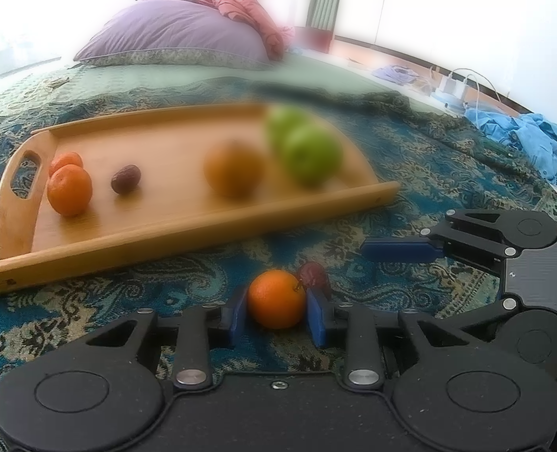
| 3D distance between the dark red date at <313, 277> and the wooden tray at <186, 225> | 0.086m |
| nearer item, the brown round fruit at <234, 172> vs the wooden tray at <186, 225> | The wooden tray |
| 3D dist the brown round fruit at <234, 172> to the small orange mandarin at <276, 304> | 0.119m |
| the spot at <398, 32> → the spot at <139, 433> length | 1.567m |
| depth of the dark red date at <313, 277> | 0.172m |
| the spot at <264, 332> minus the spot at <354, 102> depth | -0.408m |
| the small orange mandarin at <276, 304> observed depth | 0.141m |
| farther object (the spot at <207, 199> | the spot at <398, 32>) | The spot at <398, 32> |
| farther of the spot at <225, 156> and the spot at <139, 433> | The spot at <225, 156> |
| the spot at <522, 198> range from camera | 0.387m |
